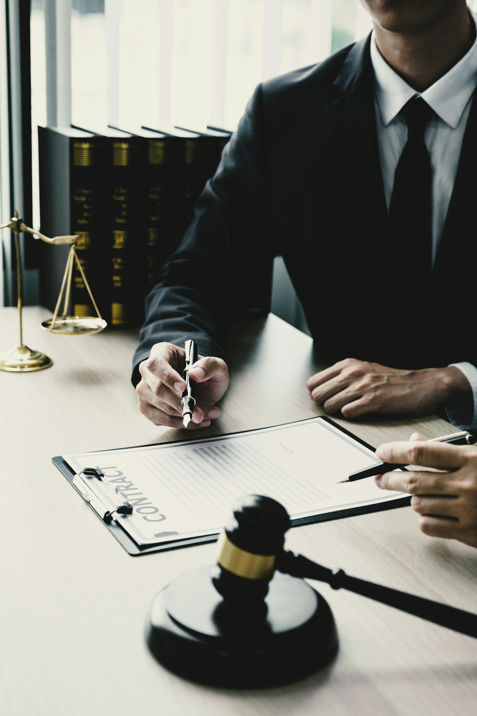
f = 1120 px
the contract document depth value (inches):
41.5
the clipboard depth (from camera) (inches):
37.3
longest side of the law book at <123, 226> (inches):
10.1
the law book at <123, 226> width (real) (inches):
1.8
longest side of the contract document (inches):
10.6
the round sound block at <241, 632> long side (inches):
5.5
